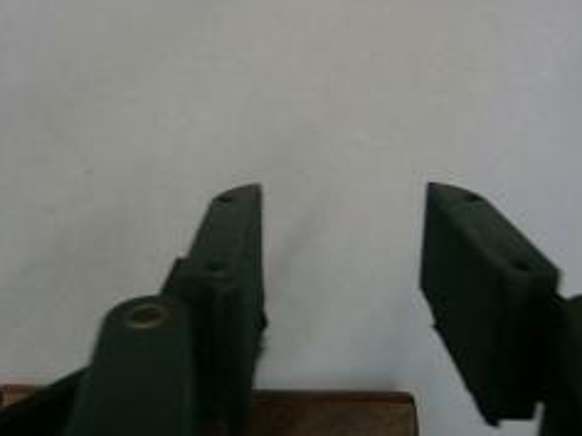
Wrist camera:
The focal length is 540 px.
### Is point [191, 203] or point [418, 92] the nearer one?
point [191, 203]

### Estimate the camera's range to point [87, 296]. (in centimeters) Round it. Just the number.
13

### Can you tell how far point [181, 87] is from the camera, in centimeters? Round it. Just the number.
15

### Find the depth of point [97, 247]. (in centimeters) Round it. Just the number.
14

### What's the depth of point [60, 333] in this frame, in centimeters? Round it. Just the number.
13

